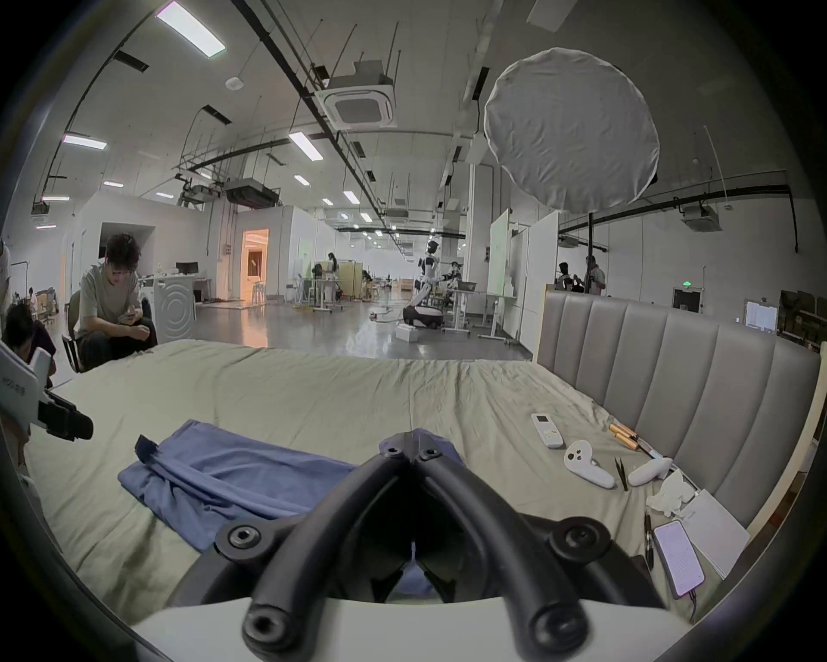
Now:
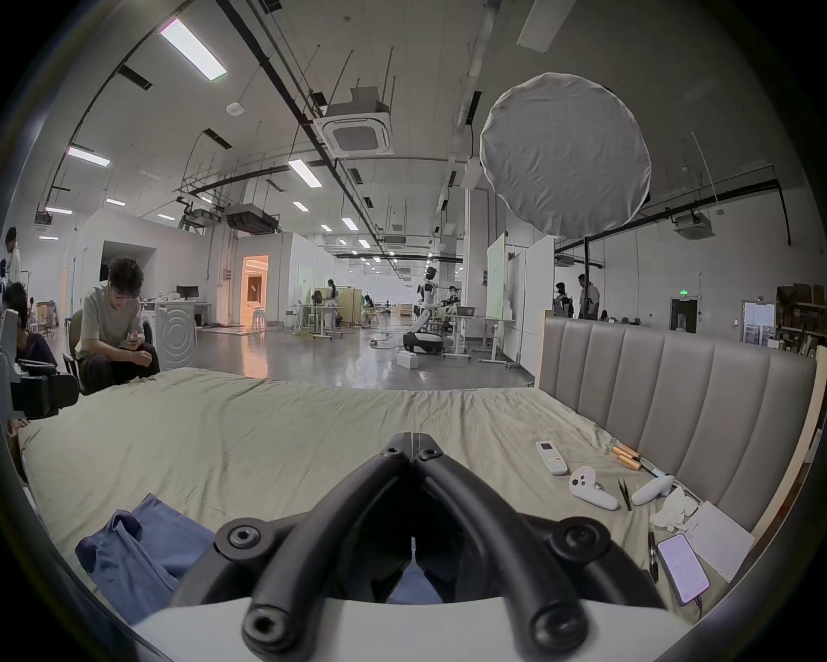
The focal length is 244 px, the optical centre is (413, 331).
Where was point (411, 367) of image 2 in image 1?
[410, 340]
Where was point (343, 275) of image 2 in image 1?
[344, 249]
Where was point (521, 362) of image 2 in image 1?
[520, 340]
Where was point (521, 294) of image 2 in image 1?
[523, 272]
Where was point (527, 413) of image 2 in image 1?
[524, 386]
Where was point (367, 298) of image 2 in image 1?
[366, 271]
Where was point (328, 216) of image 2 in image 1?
[329, 189]
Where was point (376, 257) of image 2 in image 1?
[378, 232]
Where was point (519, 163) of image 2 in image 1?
[524, 135]
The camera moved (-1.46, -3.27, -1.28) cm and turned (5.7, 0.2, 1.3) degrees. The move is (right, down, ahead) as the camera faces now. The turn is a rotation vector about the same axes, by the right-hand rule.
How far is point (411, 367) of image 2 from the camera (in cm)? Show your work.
In image 1: (410, 340)
Lens distortion: small
Without the rotation = (410, 340) rotated by (-5.7, -0.2, -1.3) degrees = (410, 365)
Shift in y = 365 − 367 = -2 px, too small to triangulate
Depth by eye ≈ 322.9 cm
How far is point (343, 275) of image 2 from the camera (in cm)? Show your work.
In image 1: (344, 249)
Lens distortion: small
Without the rotation = (344, 249) rotated by (-5.7, -0.2, -1.3) degrees = (343, 277)
Shift in y = 277 − 275 = 2 px, too small to triangulate
Depth by eye ≈ 721.4 cm
